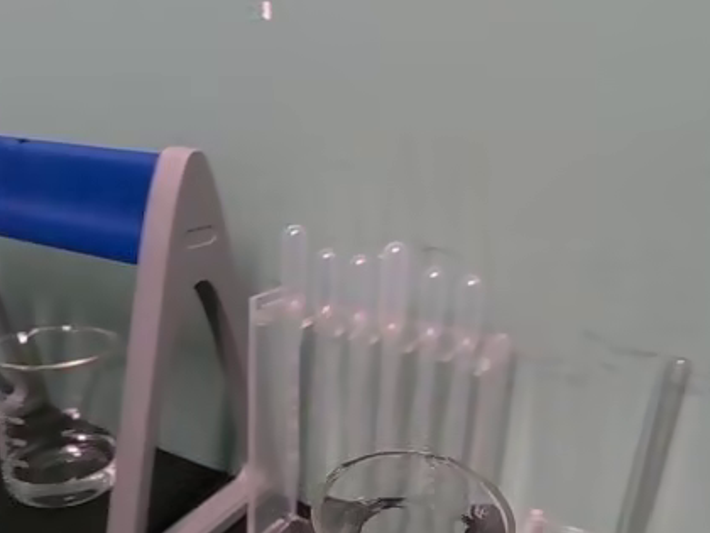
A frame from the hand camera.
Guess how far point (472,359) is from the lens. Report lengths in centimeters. around 35.4 cm
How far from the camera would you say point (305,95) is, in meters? around 0.441 m
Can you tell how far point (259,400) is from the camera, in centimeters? around 42.3 cm
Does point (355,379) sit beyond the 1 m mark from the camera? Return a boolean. false
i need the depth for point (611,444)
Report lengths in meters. around 0.381 m
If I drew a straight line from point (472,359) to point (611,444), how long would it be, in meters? around 0.107 m
